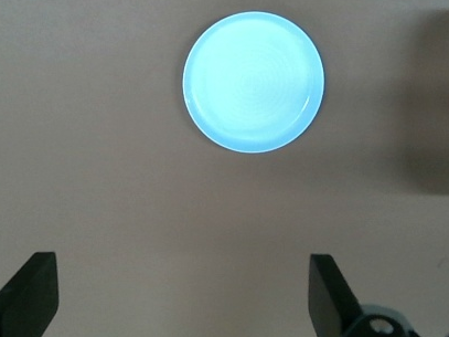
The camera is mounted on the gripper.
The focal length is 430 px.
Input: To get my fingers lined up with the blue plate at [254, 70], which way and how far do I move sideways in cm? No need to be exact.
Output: right by 7 centimeters
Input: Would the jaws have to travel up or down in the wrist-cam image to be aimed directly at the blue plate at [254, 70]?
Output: up
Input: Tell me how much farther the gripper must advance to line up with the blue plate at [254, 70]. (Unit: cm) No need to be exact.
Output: 42 centimeters
